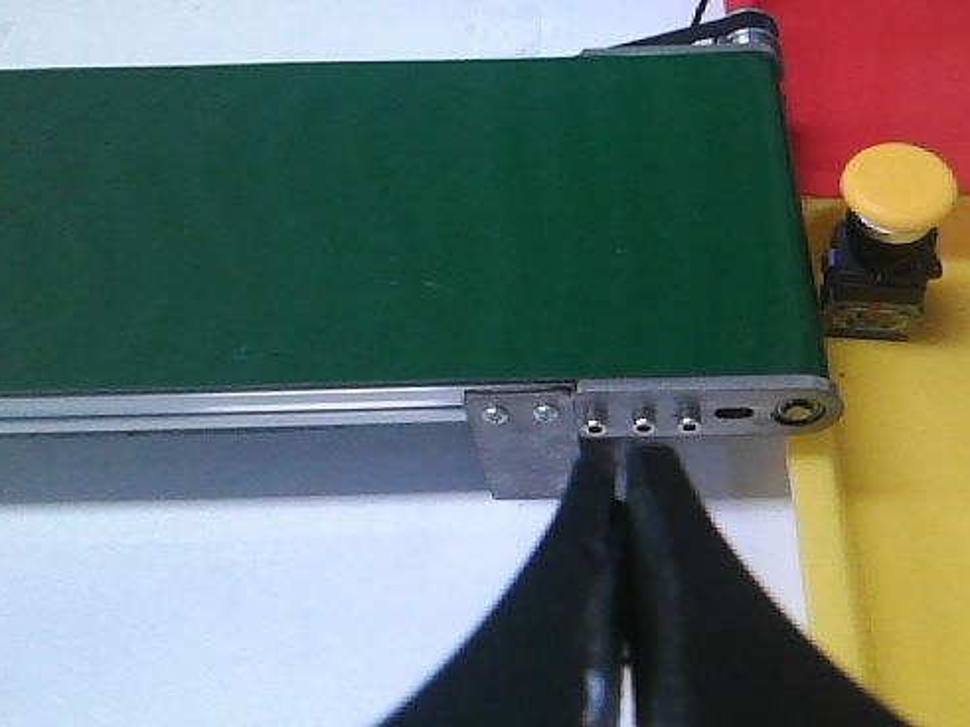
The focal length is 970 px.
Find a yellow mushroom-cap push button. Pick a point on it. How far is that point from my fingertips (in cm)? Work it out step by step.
Where the fingertips would meet: at (644, 528), depth ~ 11.7 cm
Yellow mushroom-cap push button: at (899, 190), depth ~ 32.5 cm
Forward = object depth - fingertip depth = 32.5 - 11.7 = 20.8 cm
Right of the fingertips ~ 9.0 cm
Down from the fingertips ~ -5.6 cm
Distance = sqrt(forward**2 + right**2 + down**2) = sqrt(20.8**2 + 9.0**2 + (-5.6)**2) = 23.3 cm
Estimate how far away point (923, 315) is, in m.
0.39
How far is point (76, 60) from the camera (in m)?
0.51
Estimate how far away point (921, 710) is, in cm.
29.5
